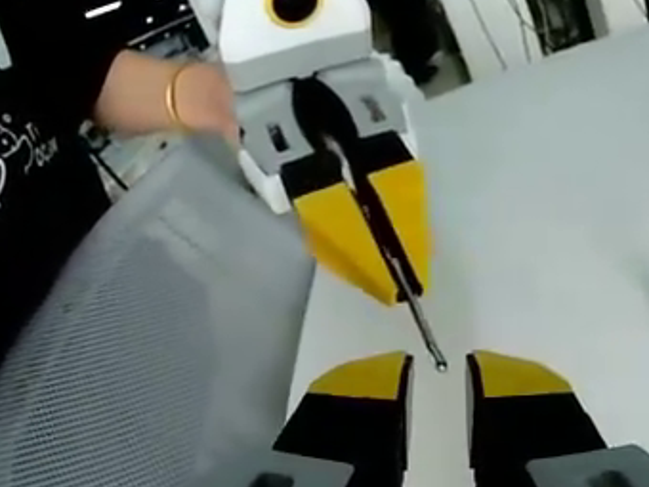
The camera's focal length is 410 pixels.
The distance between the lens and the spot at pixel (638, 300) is 17.7 cm.
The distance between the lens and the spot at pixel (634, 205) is 22.1 cm.
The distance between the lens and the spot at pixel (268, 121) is 17.8 cm.
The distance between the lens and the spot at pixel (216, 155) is 37.5 cm.
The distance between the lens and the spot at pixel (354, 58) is 19.0 cm.
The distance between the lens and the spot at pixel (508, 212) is 29.2 cm.
